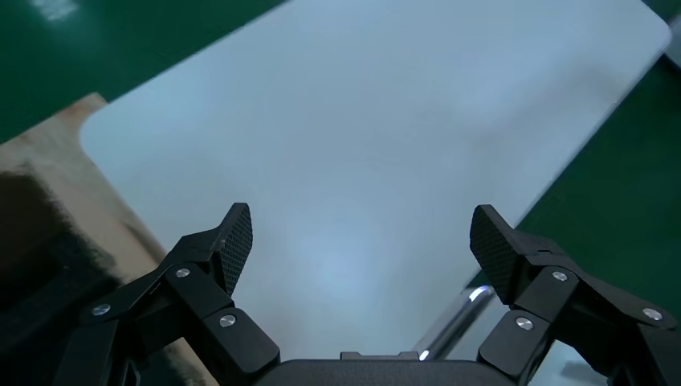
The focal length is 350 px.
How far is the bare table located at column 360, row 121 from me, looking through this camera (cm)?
The depth is 59.2 cm.

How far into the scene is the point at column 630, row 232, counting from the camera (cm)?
71.3 cm, roughly.

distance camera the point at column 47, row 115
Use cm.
That's 47.2 cm.

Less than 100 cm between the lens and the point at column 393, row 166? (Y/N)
Y

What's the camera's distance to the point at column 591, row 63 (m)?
Close to 0.734 m.

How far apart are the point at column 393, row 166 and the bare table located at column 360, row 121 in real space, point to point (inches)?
Best guess: 3.7 in.

